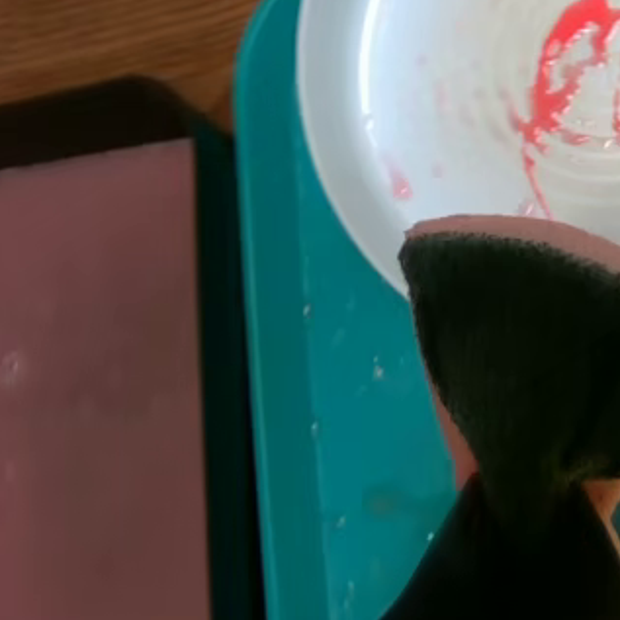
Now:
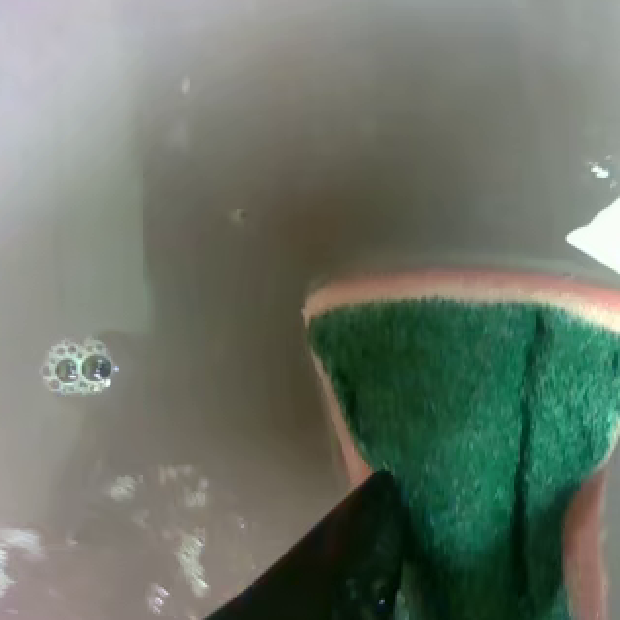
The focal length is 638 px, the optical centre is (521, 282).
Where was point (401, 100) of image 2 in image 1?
[116, 228]
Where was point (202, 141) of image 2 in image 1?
[53, 268]
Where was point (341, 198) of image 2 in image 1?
[102, 276]
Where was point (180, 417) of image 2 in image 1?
[59, 387]
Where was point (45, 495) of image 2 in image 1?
[18, 432]
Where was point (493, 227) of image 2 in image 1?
[158, 272]
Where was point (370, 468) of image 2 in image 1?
on the gripper
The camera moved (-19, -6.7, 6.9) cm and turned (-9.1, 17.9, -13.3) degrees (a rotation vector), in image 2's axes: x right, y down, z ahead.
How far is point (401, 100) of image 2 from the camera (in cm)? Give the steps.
Match in image 1: (116, 228)
Lens distortion: small
With the camera's turn undone = (116, 228) rotated by (9.1, -17.9, 13.3) degrees = (-228, -69)
Parallax in x = -228 − 401 = -629 px
Pixels from centre = -228 − 521 = -749 px
Depth = (focal length × move right − pixels from centre × move ahead) / parallax = (638 × (-19) − (-749) × 6.9) / (-629) = (-12122 − (-5168.1)) / (-629) = -6953.9 / (-629) = 11.1 cm
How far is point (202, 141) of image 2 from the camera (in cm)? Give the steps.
Match in image 1: (53, 268)
Lens distortion: too large to triangulate
Estimated depth ≈ 10.6 cm
